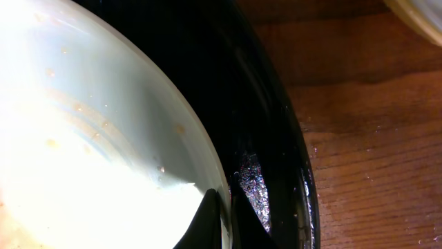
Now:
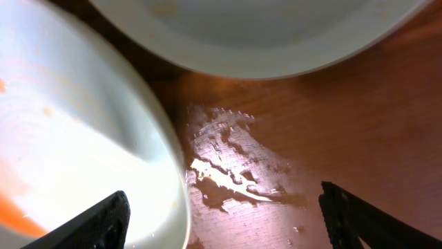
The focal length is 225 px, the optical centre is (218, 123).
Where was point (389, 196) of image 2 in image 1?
out of view
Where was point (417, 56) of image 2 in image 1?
out of view
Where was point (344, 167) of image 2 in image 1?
out of view
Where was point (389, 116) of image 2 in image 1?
out of view
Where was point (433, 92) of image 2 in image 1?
out of view
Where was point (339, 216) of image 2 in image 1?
on the gripper
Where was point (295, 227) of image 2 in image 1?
out of view
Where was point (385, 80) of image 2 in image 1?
out of view
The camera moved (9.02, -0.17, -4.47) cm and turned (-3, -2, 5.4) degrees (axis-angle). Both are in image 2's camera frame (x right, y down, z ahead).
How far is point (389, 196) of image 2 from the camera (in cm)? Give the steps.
Match in image 1: out of view, so can't triangulate
Estimated depth: about 15.5 cm
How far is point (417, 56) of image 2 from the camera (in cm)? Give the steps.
Match in image 1: out of view, so can't triangulate
Estimated depth: about 12.2 cm
